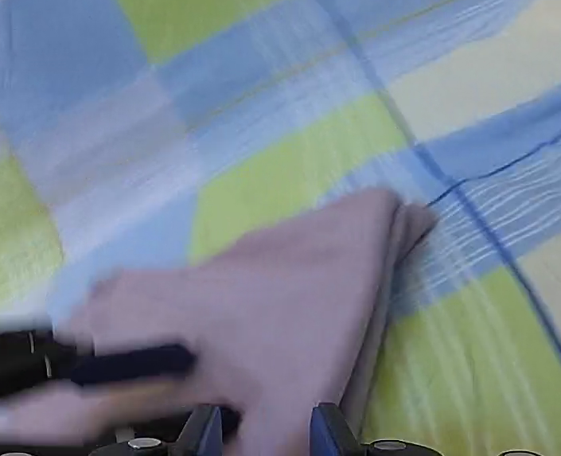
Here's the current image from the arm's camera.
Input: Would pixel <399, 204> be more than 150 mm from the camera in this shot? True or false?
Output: True.
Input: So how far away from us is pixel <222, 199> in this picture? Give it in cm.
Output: Approximately 44.6 cm.
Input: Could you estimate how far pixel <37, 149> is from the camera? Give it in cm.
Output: Around 58.1 cm.
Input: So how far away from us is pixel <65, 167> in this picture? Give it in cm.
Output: Roughly 58.4 cm.
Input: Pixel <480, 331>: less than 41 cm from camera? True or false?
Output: True.
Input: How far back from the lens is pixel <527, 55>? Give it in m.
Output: 0.363 m, roughly.
